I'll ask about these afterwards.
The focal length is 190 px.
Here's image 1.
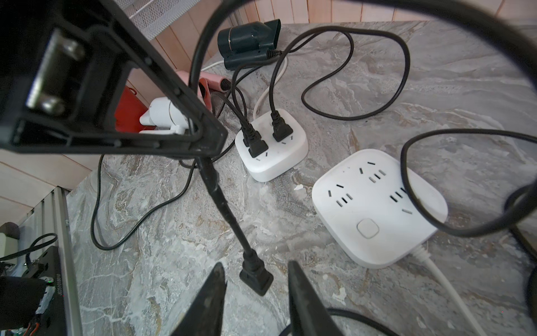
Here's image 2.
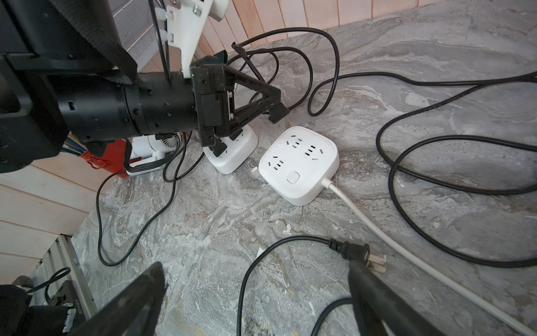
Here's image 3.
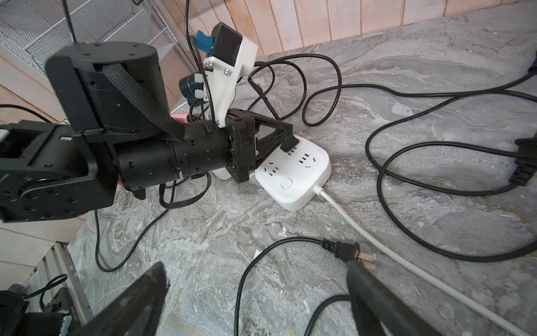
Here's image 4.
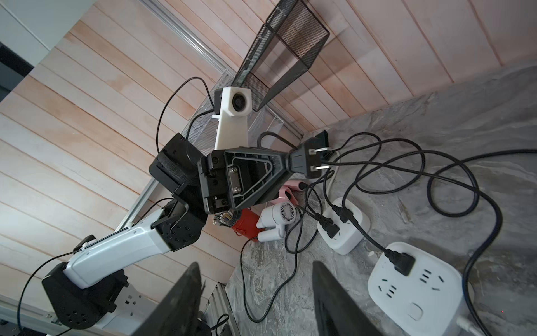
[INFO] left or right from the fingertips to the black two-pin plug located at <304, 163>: right
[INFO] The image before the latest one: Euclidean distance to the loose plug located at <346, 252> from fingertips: 149 mm
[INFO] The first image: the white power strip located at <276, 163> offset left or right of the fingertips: right: 23 mm
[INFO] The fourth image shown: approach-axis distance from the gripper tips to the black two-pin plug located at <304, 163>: 79 mm
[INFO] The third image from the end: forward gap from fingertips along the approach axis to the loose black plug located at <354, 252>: 73 mm
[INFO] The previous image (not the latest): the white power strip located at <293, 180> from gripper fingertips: 183 mm
